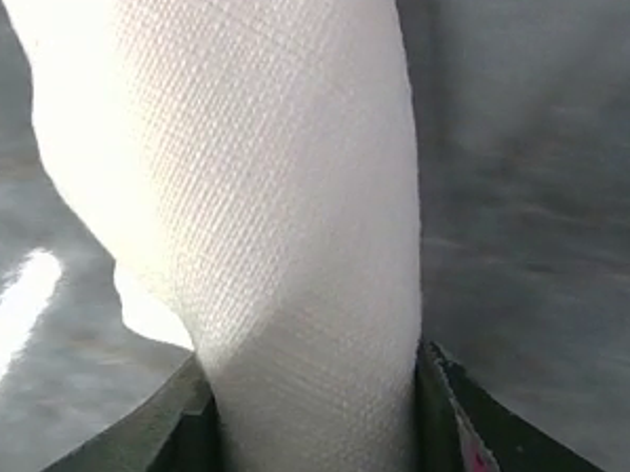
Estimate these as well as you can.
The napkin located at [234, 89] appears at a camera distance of 105 mm.
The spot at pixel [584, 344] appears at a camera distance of 142 mm.
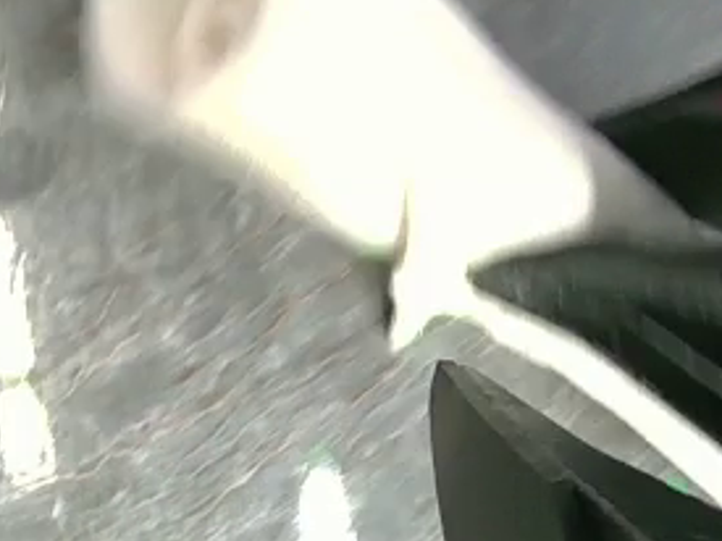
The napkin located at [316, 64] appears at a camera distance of 189 mm.
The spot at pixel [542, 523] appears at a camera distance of 106 mm.
